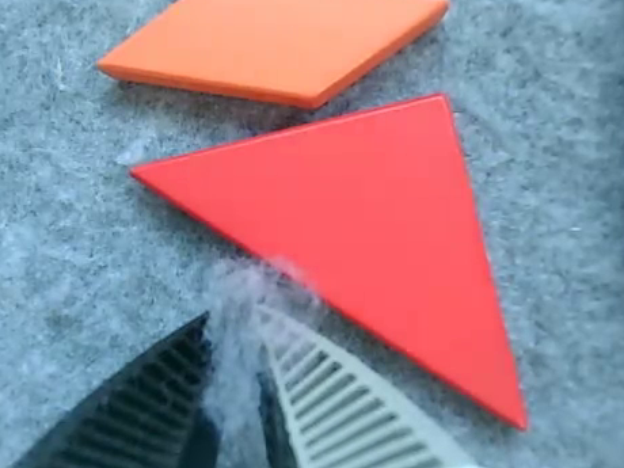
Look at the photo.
distance the red triangle at pixel <365, 223> to the orange parallelogram at pixel <270, 31> = 1.7 in
straight-line distance the surface at <415, 196> to the surface at <376, 12> = 1.5 in
proximity winner the orange parallelogram at pixel <270, 31> vs the surface at <373, 455> = The surface at <373, 455>
the red triangle at pixel <365, 223> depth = 4.8 in
